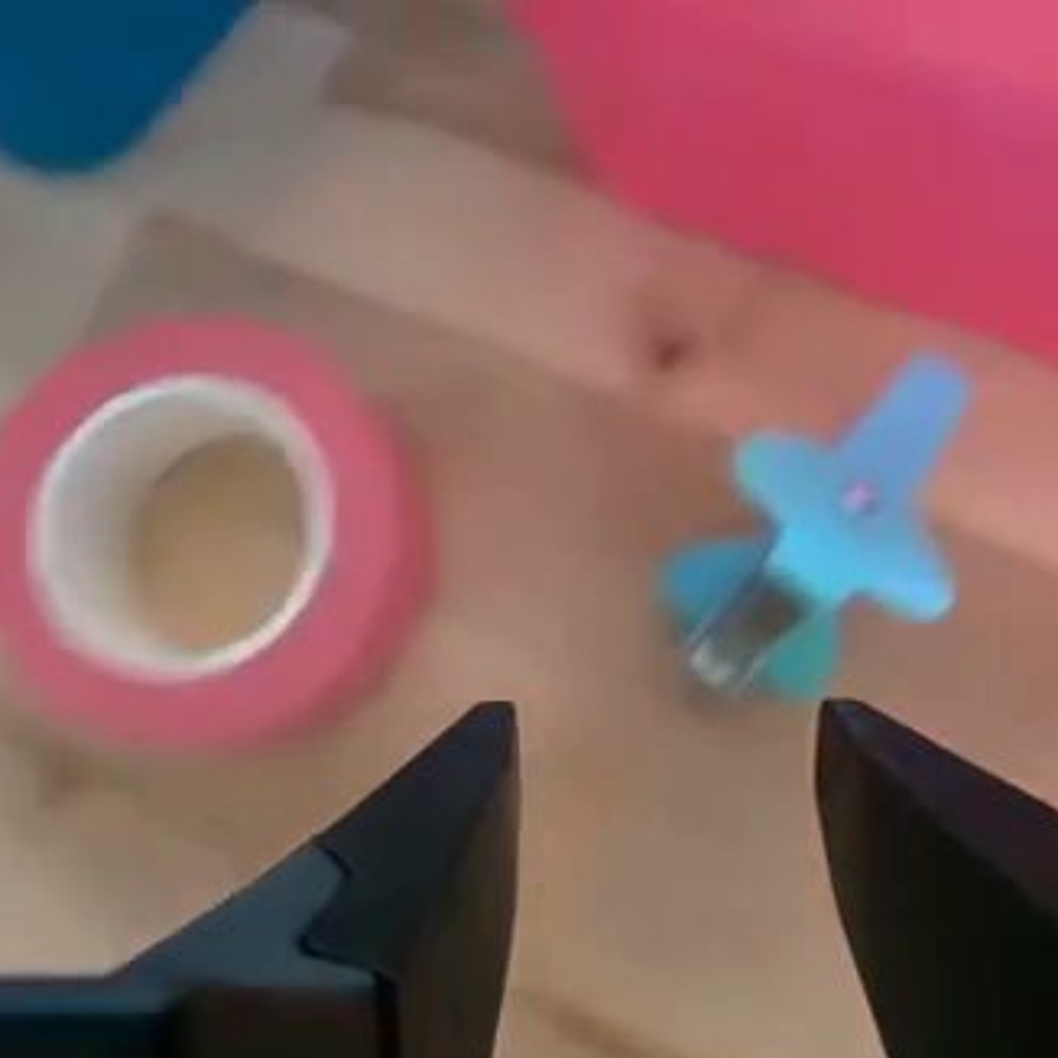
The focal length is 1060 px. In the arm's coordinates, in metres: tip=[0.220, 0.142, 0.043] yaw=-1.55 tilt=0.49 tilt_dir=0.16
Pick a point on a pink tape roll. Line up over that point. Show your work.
Pink tape roll: pixel (193, 533)
Where the gripper would land: (689, 743)
Error right in the picture ≈ -0.082 m
Error up in the picture ≈ 0.035 m
Picture right, in the arm's axes = (cos(yaw), sin(yaw)) = (cos(-1.55), sin(-1.55)) = (0.021, -1.000)
Picture up, in the arm's axes = (-sin(yaw), cos(yaw)) = (1.000, 0.021)
Move = error right × picture right + error up × picture up = -0.082 × (0.021, -1.000) + 0.035 × (1.000, 0.021) = (0.033, 0.083) m
New position = tip + move = (0.220, 0.142) + (0.033, 0.083) = (0.253, 0.225) m
Length of the move = √(0.033² + 0.083²) = 0.089 m
Already lined up (within 0.02 m)? 0.089 ≥ 0.02, so no
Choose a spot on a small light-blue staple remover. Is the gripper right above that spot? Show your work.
Small light-blue staple remover: pixel (835, 559)
Where the gripper would land: (689, 743)
Error right in the picture ≈ 0.016 m
Error up in the picture ≈ 0.024 m
Picture right, in the arm's axes = (cos(yaw), sin(yaw)) = (cos(-1.55), sin(-1.55)) = (0.021, -1.000)
Picture up, in the arm's axes = (-sin(yaw), cos(yaw)) = (1.000, 0.021)
Move = error right × picture right + error up × picture up = 0.016 × (0.021, -1.000) + 0.024 × (1.000, 0.021) = (0.024, -0.015) m
New position = tip + move = (0.220, 0.142) + (0.024, -0.015) = (0.244, 0.127) m
Length of the move = √(0.024² + (-0.015)²) = 0.028 m
Lined up (within 0.02 m)? 0.028 ≥ 0.02, so no
